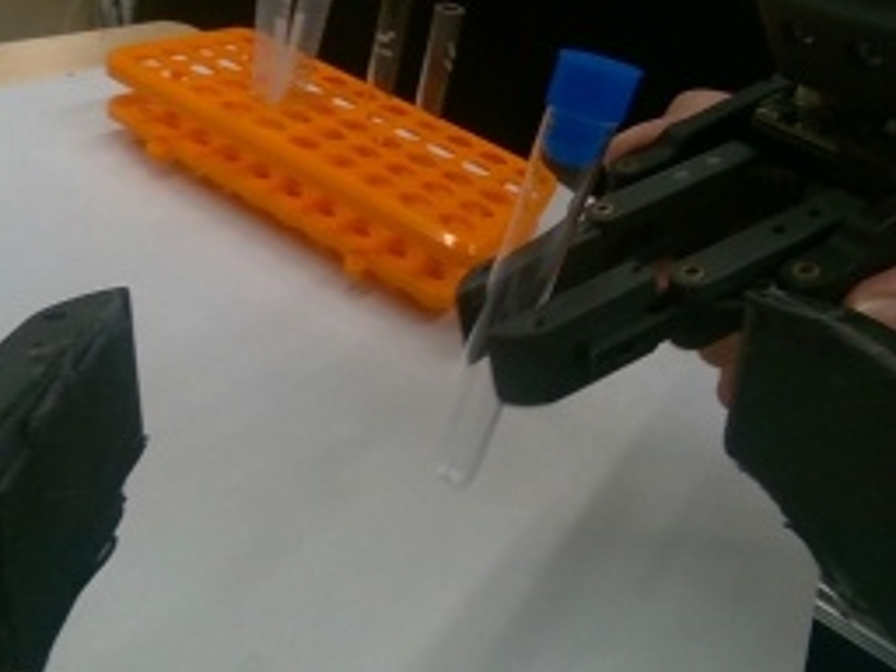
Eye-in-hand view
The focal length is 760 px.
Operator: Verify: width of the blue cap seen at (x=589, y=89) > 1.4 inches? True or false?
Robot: false
